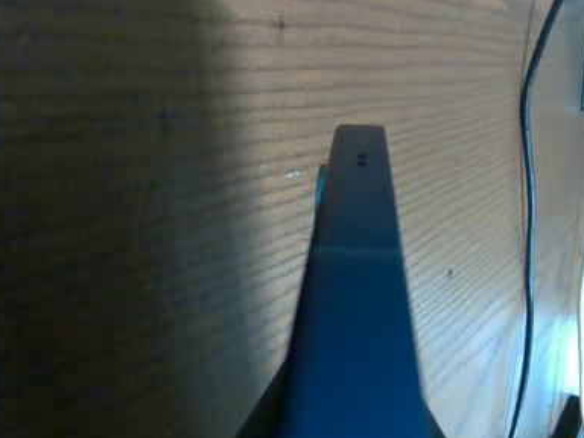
1. Report the depth value at the spot at pixel [227, 292]. No need to be exact.
Estimated at 11 cm.
2. How much distance separates the camera from the spot at pixel [87, 420]? No need to be exact.
Somewhere near 9 cm.
3. For the log: distance between the spot at pixel [230, 350] and the spot at pixel [259, 230]? No need to be exact.
Roughly 3 cm in a straight line.
4. Camera distance of the spot at pixel [457, 266]? No need to be exact.
22 cm, roughly.
5. Depth estimate for the spot at pixel [279, 268], please. No need to be exact.
Roughly 13 cm from the viewpoint.
6. depth of the spot at pixel [190, 174]
No need to be exact.
Approximately 10 cm.
